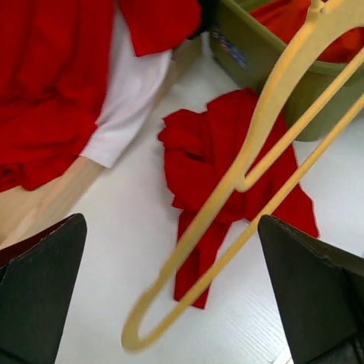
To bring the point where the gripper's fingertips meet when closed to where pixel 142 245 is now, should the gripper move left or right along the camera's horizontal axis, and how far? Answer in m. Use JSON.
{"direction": "left", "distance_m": 0.054}

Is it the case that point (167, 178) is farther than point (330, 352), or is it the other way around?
point (167, 178)

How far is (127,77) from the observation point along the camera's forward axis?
49.6 cm

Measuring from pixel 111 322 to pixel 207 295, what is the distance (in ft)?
0.42

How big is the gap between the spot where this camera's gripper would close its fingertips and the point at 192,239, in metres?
0.03

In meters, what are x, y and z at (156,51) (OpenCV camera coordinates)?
(-0.038, -0.195, 0.441)

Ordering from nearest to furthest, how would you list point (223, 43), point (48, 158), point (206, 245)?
point (206, 245), point (48, 158), point (223, 43)

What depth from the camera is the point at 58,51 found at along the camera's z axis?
1.468 feet

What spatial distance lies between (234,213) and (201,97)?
0.29 m

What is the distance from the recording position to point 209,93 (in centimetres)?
59.1

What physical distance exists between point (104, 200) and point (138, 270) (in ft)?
0.44

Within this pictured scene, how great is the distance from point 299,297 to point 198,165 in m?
0.32

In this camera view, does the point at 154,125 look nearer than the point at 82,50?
No

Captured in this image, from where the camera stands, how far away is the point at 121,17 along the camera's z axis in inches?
17.90

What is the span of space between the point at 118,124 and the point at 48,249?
396 mm

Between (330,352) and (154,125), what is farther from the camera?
(154,125)

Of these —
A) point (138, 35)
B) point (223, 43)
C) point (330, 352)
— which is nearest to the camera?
point (330, 352)

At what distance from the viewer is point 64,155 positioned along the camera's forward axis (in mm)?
485

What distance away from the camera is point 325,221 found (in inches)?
16.93

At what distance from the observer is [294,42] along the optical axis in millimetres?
145

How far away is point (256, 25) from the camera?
421 millimetres

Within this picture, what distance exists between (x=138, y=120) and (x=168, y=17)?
0.16m

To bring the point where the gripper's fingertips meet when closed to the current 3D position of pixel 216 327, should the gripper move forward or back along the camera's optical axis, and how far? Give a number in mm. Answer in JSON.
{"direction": "forward", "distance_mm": 218}

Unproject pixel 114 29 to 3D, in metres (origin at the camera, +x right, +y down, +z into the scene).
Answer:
(-0.107, -0.241, 0.463)

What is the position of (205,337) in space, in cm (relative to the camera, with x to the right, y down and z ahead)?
(2.8, 19.2, 36.1)

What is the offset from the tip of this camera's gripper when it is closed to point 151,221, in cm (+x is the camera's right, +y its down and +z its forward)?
(-4.2, 3.9, 30.3)

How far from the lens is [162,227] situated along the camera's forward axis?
0.45m
